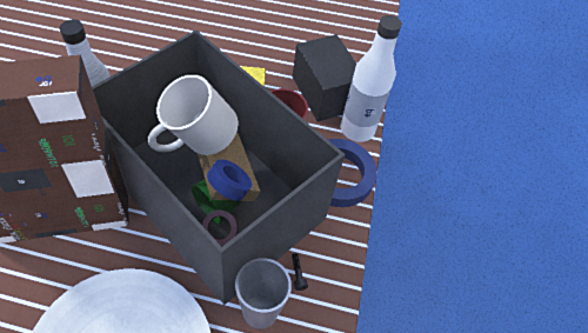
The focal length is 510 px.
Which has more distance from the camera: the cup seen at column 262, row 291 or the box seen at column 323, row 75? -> the box
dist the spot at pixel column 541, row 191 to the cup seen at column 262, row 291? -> 146.8 centimeters
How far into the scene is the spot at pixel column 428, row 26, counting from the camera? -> 229.4 centimeters
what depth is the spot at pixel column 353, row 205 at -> 79.9 centimeters
